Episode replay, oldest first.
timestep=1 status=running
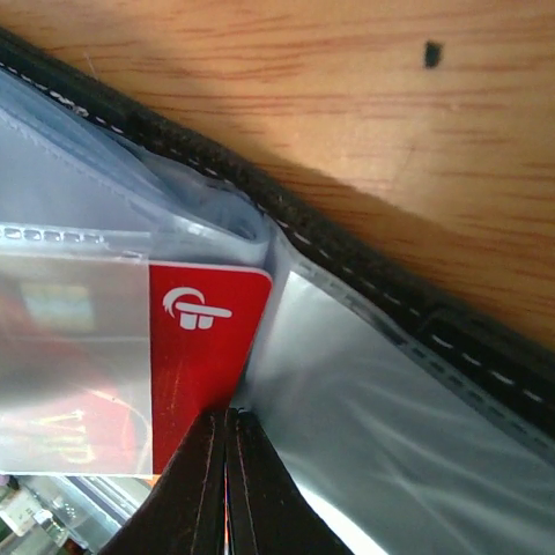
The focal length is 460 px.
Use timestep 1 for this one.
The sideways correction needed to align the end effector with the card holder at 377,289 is 1.7 cm to the right.
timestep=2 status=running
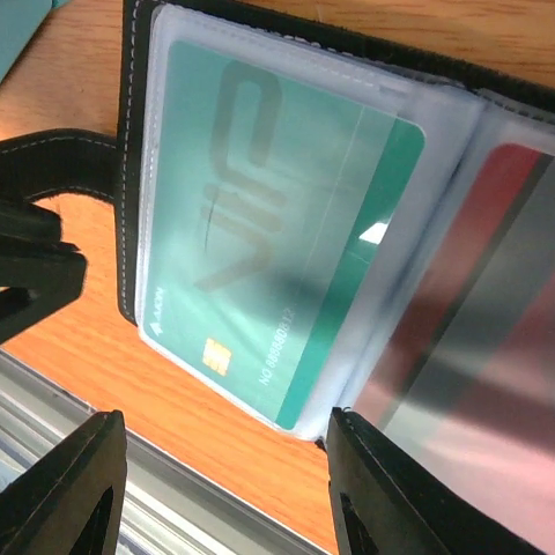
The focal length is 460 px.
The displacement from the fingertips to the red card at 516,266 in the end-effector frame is 4.9 cm to the right, 4.0 cm up and 0.1 cm back.
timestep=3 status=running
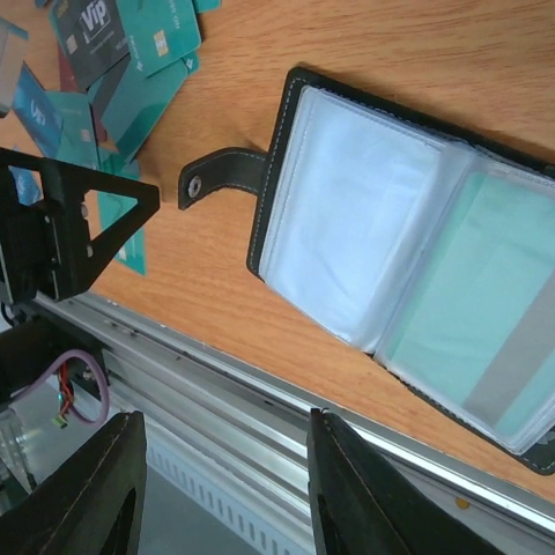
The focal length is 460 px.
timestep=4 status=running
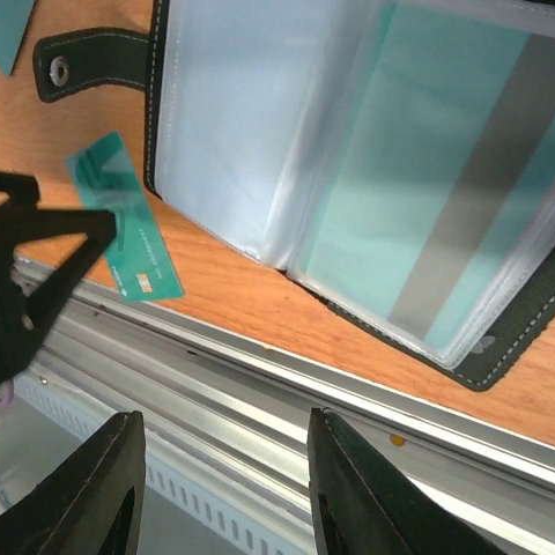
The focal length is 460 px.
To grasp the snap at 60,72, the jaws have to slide left.
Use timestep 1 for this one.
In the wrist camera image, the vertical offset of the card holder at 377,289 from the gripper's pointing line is 4.9 cm up.
